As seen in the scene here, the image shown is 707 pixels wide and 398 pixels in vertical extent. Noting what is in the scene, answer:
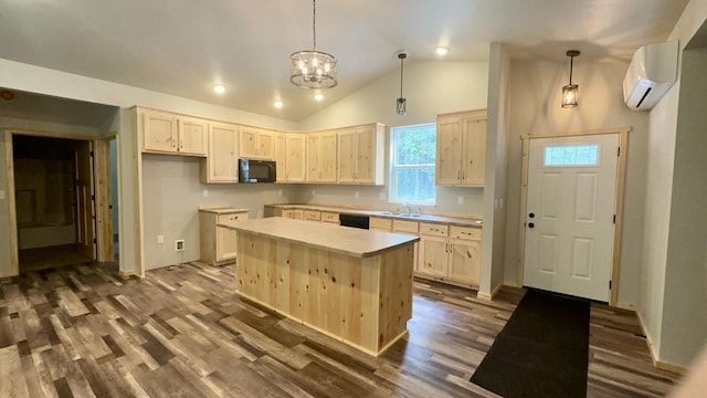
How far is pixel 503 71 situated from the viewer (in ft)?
12.6

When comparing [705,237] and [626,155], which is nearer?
[705,237]

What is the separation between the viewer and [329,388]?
90.4 inches

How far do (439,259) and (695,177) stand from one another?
266 centimetres

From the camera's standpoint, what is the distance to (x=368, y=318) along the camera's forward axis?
273cm

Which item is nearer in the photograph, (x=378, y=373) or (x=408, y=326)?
(x=378, y=373)

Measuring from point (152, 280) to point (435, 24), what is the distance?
485 centimetres

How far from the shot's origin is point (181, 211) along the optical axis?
17.4 feet

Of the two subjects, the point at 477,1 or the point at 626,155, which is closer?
the point at 477,1

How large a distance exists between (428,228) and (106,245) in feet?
17.7

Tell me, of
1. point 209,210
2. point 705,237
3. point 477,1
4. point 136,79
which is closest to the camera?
point 705,237

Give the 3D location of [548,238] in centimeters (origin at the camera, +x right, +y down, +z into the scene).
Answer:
(251, 51, 420)

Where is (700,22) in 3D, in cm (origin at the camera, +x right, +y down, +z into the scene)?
(223, -113, 209)

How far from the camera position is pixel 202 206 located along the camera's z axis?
5.56m

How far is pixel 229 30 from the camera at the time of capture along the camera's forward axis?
377 centimetres

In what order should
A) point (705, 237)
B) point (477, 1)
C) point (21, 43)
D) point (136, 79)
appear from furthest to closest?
point (136, 79) > point (21, 43) > point (477, 1) > point (705, 237)

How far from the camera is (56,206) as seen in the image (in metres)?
6.78

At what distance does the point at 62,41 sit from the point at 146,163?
5.79ft

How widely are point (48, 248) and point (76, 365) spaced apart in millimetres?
5448

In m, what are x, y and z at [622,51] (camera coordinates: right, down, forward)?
(2.82, -1.55, 3.42)

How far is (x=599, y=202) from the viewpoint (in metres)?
3.87

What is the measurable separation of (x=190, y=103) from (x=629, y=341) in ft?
21.0

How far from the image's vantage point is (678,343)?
2.51 meters
